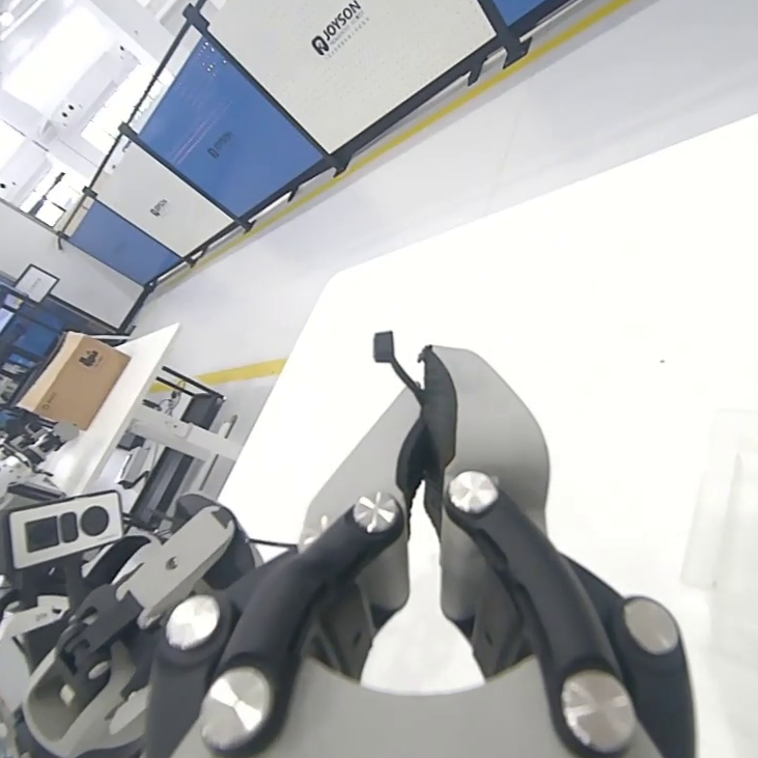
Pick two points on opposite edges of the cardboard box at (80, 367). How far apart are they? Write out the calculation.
Physical span ~ 29.0 cm
Edges: (49, 419), (98, 340)
Span in the image = sqrt((98 - 49)**2 + (419 - 340)**2) = 93 px
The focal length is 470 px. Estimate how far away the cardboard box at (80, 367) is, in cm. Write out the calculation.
Depth = focal length * physical span / span in the image = 470 * 29.0 / 93 = 146.6 cm
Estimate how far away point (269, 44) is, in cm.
244.2
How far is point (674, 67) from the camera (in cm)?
140.8
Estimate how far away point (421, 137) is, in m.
2.350
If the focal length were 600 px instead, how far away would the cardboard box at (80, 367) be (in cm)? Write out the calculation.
Depth = focal length * physical span / span in the image = 600 * 29.0 / 93 = 187.1 cm
